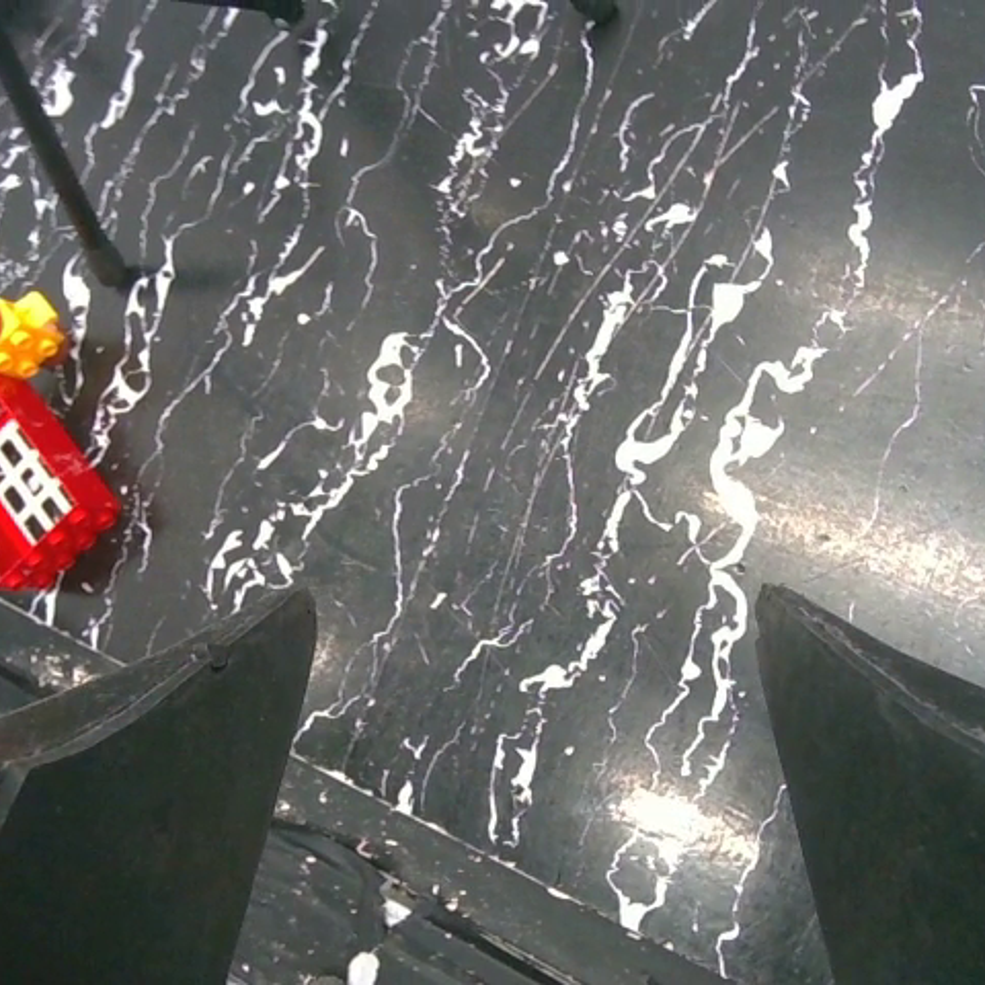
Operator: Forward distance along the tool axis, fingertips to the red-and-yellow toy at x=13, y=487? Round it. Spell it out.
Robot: twenty-one centimetres
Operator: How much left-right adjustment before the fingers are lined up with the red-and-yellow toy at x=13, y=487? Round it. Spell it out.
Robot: left twenty-nine centimetres
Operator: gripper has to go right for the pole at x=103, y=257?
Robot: nope
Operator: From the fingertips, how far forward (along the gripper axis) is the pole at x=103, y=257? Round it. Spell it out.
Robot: thirty centimetres
